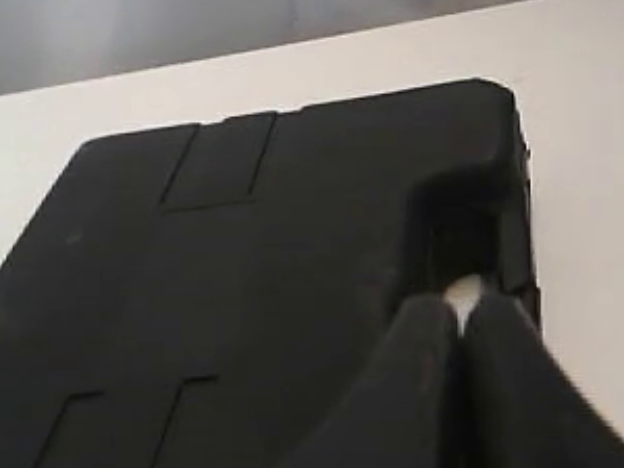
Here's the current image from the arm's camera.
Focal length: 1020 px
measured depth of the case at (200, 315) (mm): 384
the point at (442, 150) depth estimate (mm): 440
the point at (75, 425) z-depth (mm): 352
